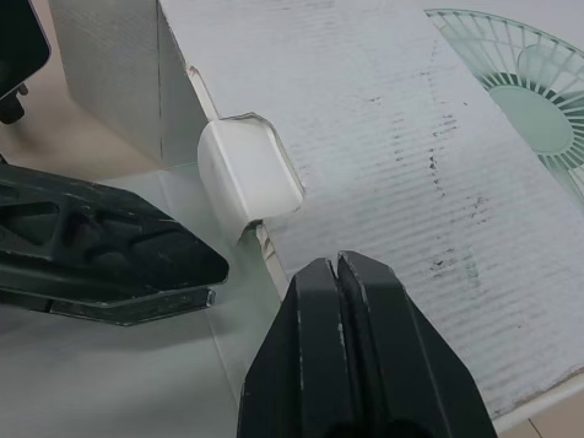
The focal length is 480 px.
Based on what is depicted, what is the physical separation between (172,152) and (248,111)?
90mm

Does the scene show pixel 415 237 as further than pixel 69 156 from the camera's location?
No

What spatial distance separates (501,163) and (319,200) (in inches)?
2.13

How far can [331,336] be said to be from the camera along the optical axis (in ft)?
0.223

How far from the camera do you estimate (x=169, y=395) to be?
15.8 centimetres

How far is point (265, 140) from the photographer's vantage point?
0.123m

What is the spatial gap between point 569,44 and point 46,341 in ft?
0.693

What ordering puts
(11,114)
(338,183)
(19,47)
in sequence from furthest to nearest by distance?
(11,114) > (19,47) > (338,183)

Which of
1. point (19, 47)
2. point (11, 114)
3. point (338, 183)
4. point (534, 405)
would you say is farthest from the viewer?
point (11, 114)

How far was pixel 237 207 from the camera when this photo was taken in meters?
0.112

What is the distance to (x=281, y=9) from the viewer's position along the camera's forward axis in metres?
0.150

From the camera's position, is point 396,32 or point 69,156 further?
point 69,156

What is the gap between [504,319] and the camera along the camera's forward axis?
108 mm

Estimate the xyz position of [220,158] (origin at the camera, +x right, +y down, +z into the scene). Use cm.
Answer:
(-1.7, -1.5, 11.8)

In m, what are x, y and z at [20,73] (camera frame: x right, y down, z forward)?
(-0.082, -0.044, 0.147)

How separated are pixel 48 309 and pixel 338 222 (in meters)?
0.098

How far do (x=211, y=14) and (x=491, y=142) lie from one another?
9.0 centimetres

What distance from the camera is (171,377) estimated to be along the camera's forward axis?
0.161 metres

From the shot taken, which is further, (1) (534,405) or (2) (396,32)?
(2) (396,32)

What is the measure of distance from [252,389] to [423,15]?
0.139m

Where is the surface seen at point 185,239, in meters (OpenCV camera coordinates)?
(-0.028, 0.005, 0.128)

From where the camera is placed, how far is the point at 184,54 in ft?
0.451

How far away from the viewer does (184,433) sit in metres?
0.152
